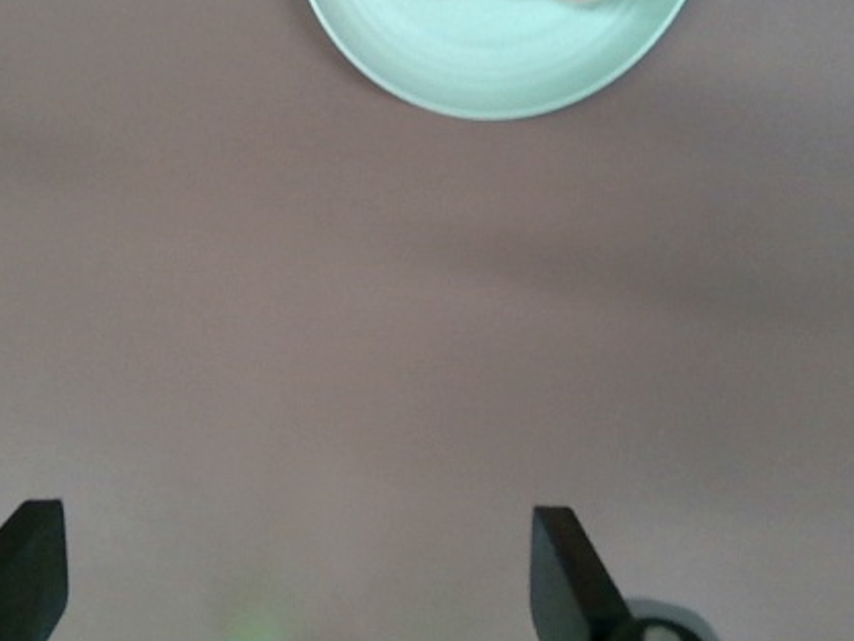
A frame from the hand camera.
> Gripper needs to face the green plate at (476, 68). What's the shift across and up/down?
Right 3.3 in, then up 4.8 in
> How far away along the pointing direction is the green plate at (476, 68) from the gripper fingertips?
Roughly 12.7 in
